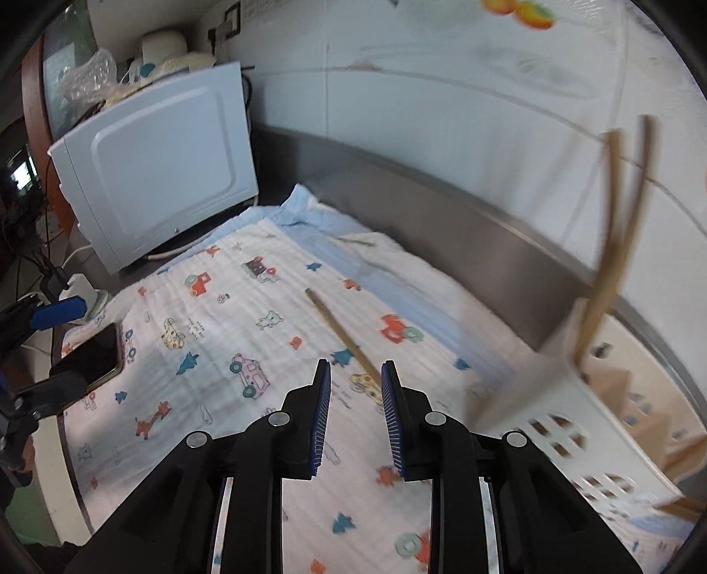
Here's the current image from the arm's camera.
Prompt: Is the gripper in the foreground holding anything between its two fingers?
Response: No, its two black fingers are apart with nothing gripped between them.

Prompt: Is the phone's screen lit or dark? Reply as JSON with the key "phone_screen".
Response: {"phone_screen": "dark"}

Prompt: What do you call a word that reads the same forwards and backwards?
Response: A palindrome

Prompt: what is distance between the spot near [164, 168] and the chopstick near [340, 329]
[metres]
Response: 0.333 meters

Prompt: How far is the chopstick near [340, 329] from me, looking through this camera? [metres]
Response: 0.267 meters

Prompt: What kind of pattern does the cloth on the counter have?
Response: The pale cloth is printed with small colourful cartoon pictures, including vehicles.

